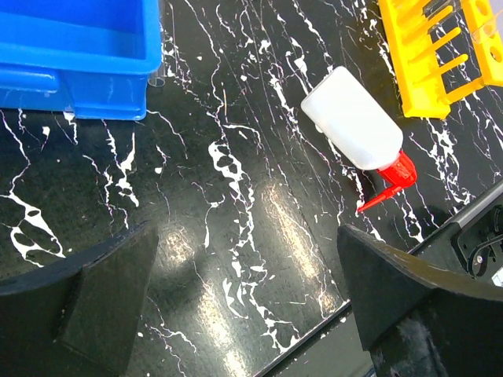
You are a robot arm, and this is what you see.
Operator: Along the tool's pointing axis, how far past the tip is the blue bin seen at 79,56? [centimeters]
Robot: About 9.4 cm along the axis.
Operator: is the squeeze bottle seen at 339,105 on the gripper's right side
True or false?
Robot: true
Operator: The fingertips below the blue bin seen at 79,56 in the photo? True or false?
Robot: True.
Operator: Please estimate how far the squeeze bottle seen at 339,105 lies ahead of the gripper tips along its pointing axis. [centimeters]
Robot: Approximately 17.7 cm.
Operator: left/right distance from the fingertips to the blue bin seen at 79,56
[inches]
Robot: It comes to 4.0 in left.
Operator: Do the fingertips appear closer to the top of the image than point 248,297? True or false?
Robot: True.
